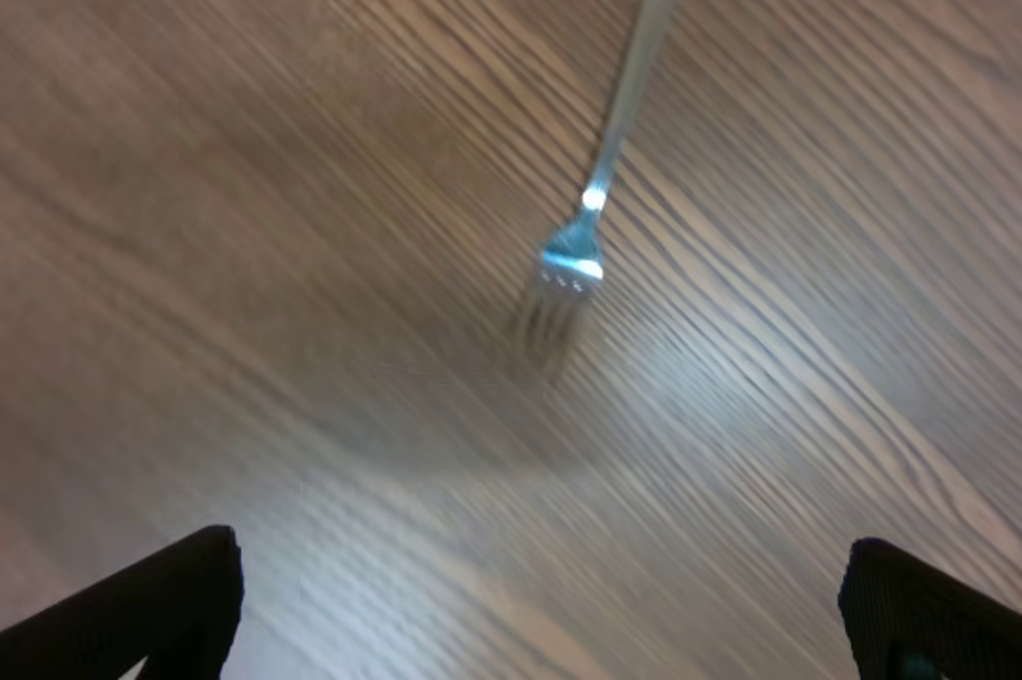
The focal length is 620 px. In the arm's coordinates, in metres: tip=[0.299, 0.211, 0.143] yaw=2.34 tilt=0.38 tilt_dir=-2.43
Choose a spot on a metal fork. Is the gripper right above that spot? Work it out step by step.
Metal fork: at (567, 274)
Where the gripper would land: (533, 397)
Error right in the picture ≈ 0.013 m
Error up in the picture ≈ 0.049 m
Picture right, in the arm's axes = (cos(yaw), sin(yaw)) = (cos(2.34), sin(2.34)) = (-0.696, 0.718)
Picture up, in the arm's axes = (-sin(yaw), cos(yaw)) = (-0.718, -0.696)
Move = error right · picture right + error up · picture up = 0.013 · (-0.696, 0.718) + 0.049 · (-0.718, -0.696) = (-0.044, -0.025) m
New position = tip + move = (0.299, 0.211) + (-0.044, -0.025) = (0.255, 0.186) m
Length of the move = √((-0.044)² + (-0.025)²) = 0.051 m
Lined up (within 0.02 m)? 0.051 ≥ 0.02, so no
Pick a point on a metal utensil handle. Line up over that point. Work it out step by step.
Metal utensil handle: at (595, 198)
Where the gripper would land: (533, 397)
Error right in the picture ≈ 0.023 m
Error up in the picture ≈ 0.078 m
Picture right, in the arm's axes = (cos(yaw), sin(yaw)) = (cos(2.34), sin(2.34)) = (-0.696, 0.718)
Picture up, in the arm's axes = (-sin(yaw), cos(yaw)) = (-0.718, -0.696)
Move = error right · picture right + error up · picture up = 0.023 · (-0.696, 0.718) + 0.078 · (-0.718, -0.696) = (-0.072, -0.038) m
New position = tip + move = (0.299, 0.211) + (-0.072, -0.038) = (0.227, 0.173) m
Length of the move = √((-0.072)² + (-0.038)²) = 0.081 m
Lined up before the move (within 0.02 m)? 0.081 ≥ 0.02, so no
